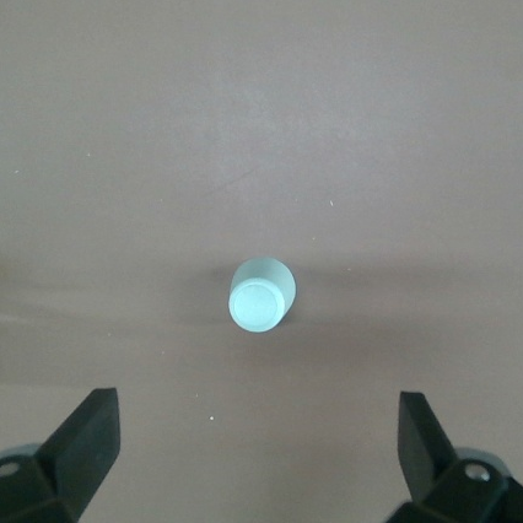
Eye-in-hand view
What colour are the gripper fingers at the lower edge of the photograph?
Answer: The gripper fingers are black.
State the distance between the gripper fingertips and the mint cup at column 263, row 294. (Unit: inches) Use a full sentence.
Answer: The gap from the gripper tips to the mint cup at column 263, row 294 is around 12.3 inches.
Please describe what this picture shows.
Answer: The picture shows a small, pale mint-coloured, cup-like object on a plain greyish surface, with two black gripper fingers visible at the lower corners.
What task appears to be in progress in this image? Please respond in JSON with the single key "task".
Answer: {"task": "positioning an open gripper to pick up the small object on the surface"}
